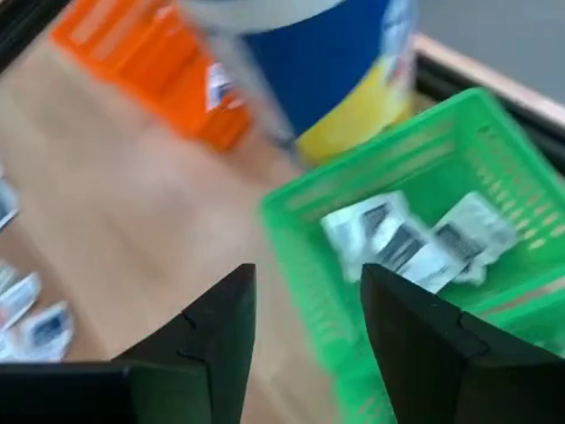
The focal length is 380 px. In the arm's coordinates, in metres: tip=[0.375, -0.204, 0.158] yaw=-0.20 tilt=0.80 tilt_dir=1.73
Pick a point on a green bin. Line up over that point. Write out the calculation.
Green bin: at (460, 151)
Where the gripper would land: (375, 327)
Offset right in the image ≈ 0.069 m
Offset up in the image ≈ 0.112 m
Image right, in the arm's axes = (cos(yaw), sin(yaw)) = (cos(-0.20), sin(-0.20)) = (0.980, -0.199)
Image up, in the arm's axes = (-sin(yaw), cos(yaw)) = (0.199, 0.980)
Move = offset right × image right + offset up × image up = 0.069 × (0.980, -0.199) + 0.112 × (0.199, 0.980) = (0.090, 0.096) m
Target = tip + move = (0.375, -0.204) + (0.090, 0.096) = (0.465, -0.108) m
Length of the move = √(0.090² + 0.096²) = 0.132 m
Already lined up (within 0.02 m)? 0.132 ≥ 0.02, so no
